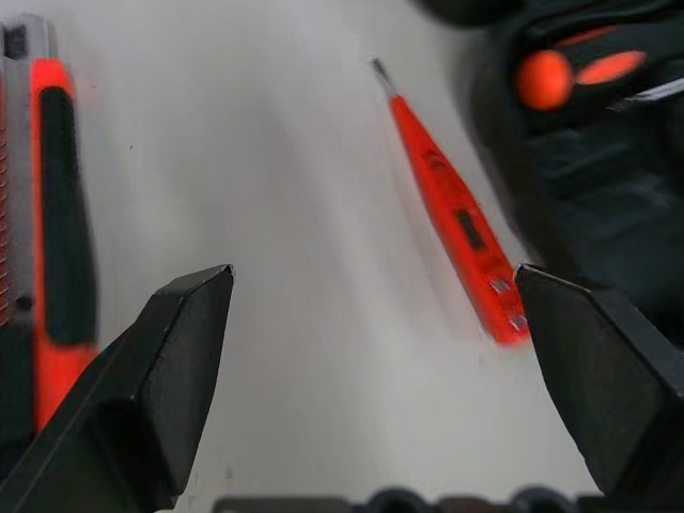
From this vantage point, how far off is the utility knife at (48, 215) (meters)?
Approximately 0.128 meters.
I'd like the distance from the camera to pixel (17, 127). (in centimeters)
Estimated at 13.2 centimeters.
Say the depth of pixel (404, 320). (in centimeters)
Roughly 15.4 centimeters from the viewpoint.
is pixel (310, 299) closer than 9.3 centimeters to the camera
no
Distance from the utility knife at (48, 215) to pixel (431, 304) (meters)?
Around 0.130 meters.
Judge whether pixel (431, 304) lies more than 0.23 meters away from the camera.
no
